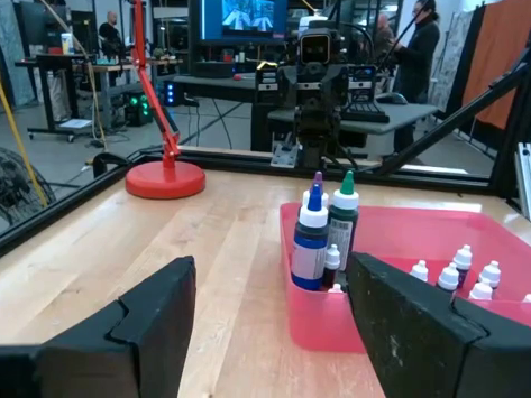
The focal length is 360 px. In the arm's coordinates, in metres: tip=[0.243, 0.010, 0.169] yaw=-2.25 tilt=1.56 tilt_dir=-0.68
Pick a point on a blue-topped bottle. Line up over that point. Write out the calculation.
Blue-topped bottle: pixel (311, 237)
Where the gripper would land: below the picture
Error right in the picture ≈ 0.069 m
Error up in the picture ≈ 0.232 m
Picture right, in the arm's axes = (cos(yaw), sin(yaw)) = (cos(-2.25), sin(-2.25)) = (-0.628, -0.778)
Picture up, in the arm's axes = (-sin(yaw), cos(yaw)) = (0.778, -0.628)
Move = error right × picture right + error up × picture up = 0.069 × (-0.628, -0.778) + 0.232 × (0.778, -0.628) = (0.137, -0.199) m
New position = tip + move = (0.243, 0.010) + (0.137, -0.199) = (0.380, -0.189) m
Length of the move = √(0.137² + (-0.199)²) = 0.242 m
Already lined up (within 0.02 m)? 0.242 ≥ 0.02, so no
